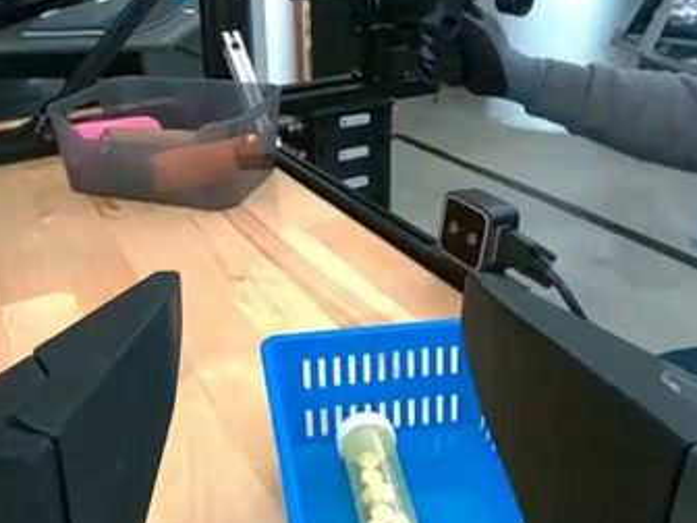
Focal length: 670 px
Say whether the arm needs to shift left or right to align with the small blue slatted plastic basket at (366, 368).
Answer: I'm going with right.
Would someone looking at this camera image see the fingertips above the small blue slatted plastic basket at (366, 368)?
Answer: Yes.
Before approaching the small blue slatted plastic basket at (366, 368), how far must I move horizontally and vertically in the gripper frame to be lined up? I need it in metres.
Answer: You'd move 0.05 m to the right and 0.15 m down.
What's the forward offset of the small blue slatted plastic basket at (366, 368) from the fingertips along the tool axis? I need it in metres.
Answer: 0.19 m more.
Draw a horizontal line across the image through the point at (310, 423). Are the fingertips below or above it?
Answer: In the image, the fingertips are above the point at (310, 423).
